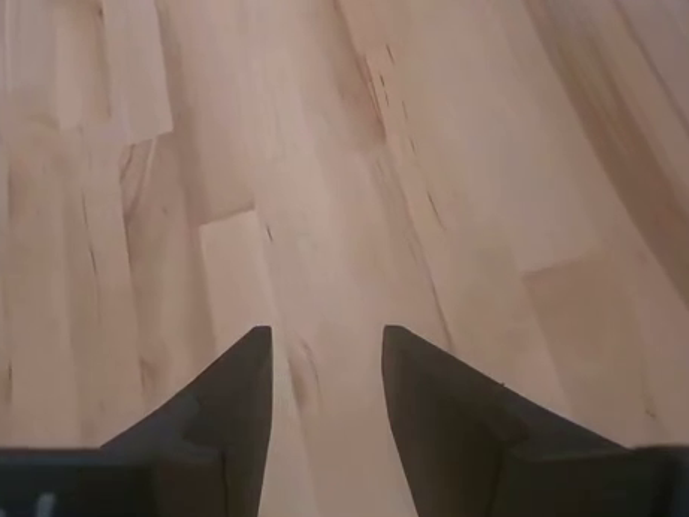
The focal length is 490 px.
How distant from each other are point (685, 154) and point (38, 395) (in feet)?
1.360

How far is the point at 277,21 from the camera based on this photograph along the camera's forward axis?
35.6cm

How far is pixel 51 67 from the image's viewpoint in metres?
0.369

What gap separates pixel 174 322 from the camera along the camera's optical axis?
11.63 inches

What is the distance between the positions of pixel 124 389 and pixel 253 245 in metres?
0.120

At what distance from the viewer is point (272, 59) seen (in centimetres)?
34.6

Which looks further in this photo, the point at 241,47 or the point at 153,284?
the point at 241,47

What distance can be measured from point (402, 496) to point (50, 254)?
27.6 cm

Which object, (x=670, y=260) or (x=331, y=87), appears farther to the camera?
(x=331, y=87)

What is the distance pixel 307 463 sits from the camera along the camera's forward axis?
0.265 m

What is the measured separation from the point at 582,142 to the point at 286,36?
0.209 m

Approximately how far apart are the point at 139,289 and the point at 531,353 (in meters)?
0.237

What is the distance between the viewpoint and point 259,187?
0.317 metres

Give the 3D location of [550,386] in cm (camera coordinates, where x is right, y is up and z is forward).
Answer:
(10.6, -6.7, 26.6)

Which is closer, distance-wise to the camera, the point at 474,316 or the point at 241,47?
the point at 474,316

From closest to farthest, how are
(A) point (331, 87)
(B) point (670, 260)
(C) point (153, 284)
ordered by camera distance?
(B) point (670, 260)
(C) point (153, 284)
(A) point (331, 87)

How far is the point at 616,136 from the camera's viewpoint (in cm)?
30.3

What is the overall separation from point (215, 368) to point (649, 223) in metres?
0.282

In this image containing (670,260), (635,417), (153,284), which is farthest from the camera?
(153,284)

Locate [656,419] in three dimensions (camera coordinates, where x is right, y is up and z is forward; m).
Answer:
(0.152, -0.079, 0.258)

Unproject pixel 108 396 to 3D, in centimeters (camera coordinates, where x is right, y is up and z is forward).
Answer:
(-14.7, -8.6, 28.6)

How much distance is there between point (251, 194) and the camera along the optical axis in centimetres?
31.6

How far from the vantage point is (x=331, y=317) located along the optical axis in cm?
28.7
